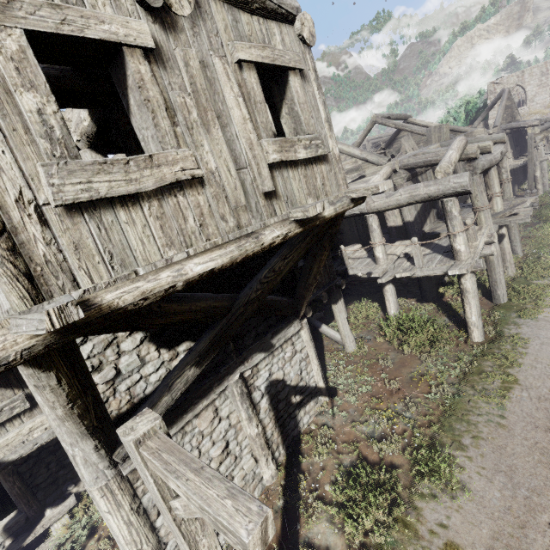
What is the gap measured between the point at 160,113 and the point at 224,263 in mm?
1570

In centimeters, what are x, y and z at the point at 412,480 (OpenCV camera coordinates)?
(273, 410, 548)

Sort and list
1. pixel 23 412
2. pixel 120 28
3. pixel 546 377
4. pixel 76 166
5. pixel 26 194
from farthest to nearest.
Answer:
pixel 546 377 → pixel 23 412 → pixel 120 28 → pixel 76 166 → pixel 26 194

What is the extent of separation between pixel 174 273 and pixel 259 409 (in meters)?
4.75

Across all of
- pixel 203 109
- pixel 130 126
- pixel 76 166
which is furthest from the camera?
pixel 130 126

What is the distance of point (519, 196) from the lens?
23.4 metres

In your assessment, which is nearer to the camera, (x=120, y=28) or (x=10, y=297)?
(x=10, y=297)

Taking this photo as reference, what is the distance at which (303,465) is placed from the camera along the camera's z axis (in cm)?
645

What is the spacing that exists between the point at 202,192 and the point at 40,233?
4.75 ft

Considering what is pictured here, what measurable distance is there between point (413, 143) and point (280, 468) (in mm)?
15873

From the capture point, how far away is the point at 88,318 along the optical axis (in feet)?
7.01

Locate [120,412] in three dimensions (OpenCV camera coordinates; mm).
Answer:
(-2408, 2153, 4293)

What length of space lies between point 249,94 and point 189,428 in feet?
18.0

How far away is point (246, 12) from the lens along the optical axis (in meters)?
3.51

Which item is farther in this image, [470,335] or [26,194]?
[470,335]

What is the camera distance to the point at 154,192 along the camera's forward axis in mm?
2623

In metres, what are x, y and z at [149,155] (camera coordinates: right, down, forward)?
(-1.16, -1.11, 2.54)

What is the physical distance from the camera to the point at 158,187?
261cm

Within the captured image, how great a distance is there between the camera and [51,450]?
293 inches

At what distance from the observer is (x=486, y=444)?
5.50 m

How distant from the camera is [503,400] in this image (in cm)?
611

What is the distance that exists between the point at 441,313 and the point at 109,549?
462 inches

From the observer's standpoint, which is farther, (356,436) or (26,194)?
(356,436)
